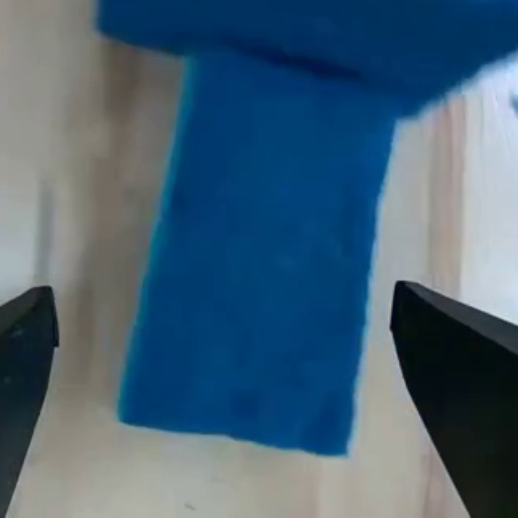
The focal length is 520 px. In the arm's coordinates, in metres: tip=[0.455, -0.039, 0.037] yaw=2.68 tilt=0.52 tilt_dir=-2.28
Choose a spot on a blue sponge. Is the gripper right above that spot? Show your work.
Blue sponge: at (246, 343)
Spot straight below the gripper: (207, 312)
Gap right in the picture ~ 0.011 m
Gap up in the picture ~ -0.008 m
Picture right, in the arm's axes = (cos(yaw), sin(yaw)) = (cos(2.68), sin(2.68)) = (-0.895, 0.445)
Picture up, in the arm's axes = (-sin(yaw), cos(yaw)) = (-0.445, -0.895)
Move = gap right * picture right + gap up * picture up = 0.011 * (-0.895, 0.445) + (-0.008) * (-0.445, -0.895) = (-0.006, 0.012) m
Target = tip + move = (0.455, -0.039) + (-0.006, 0.012) = (0.449, -0.027) m
Length of the move = sqrt((-0.006)**2 + 0.012**2) = 0.013 m
Lined up (within 0.02 m)? 0.013 < 0.02, so yes
